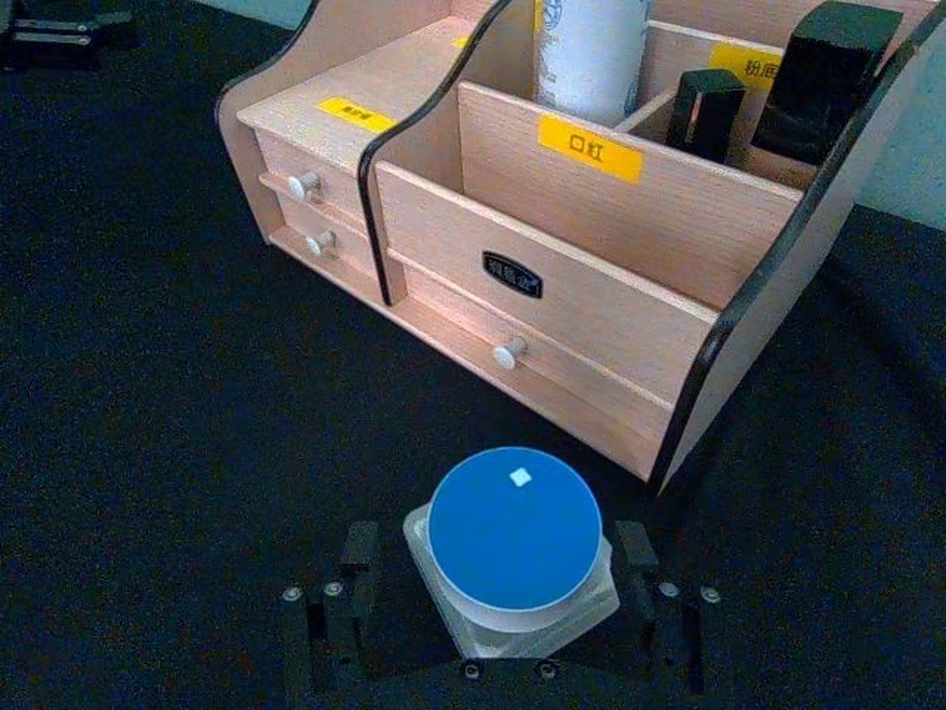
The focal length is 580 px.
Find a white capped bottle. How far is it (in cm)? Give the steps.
Location: (591, 51)
Edge pixels: (535, 63), (640, 63)
Apparent span = 640 - 535 = 105 px
True span: about 4.5 cm
Distance from the camera = focal length * true span / apparent span = 580 * 4.5 / 105 = 24.9 cm
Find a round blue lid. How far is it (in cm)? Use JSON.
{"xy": [516, 530], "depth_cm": 17.6}
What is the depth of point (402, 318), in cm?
30.9
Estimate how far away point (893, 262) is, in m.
0.324
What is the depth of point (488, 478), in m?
0.187
